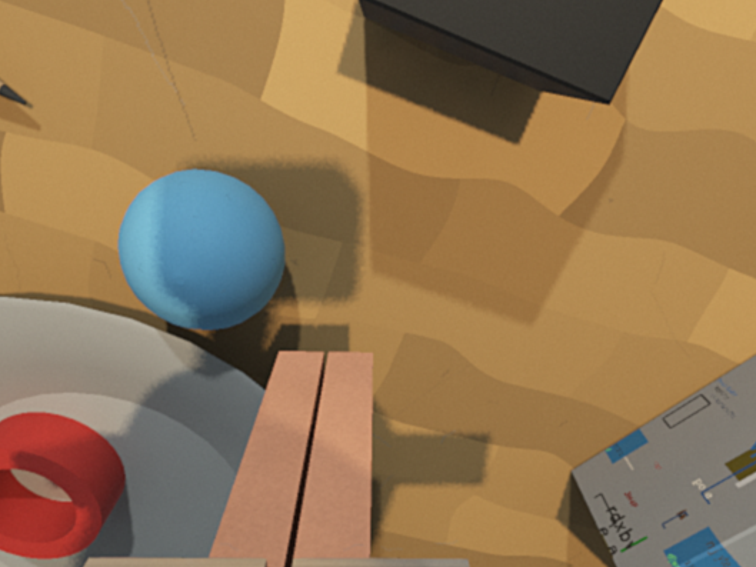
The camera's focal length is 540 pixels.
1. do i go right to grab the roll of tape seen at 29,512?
Nope.
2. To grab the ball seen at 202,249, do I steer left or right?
Left.
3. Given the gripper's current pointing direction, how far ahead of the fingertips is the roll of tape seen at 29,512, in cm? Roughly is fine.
About 4 cm.
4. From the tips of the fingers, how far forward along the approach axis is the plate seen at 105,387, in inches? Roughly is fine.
About 2 in.
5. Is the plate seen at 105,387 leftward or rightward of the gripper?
Left.
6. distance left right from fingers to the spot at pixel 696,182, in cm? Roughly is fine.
Right by 10 cm.
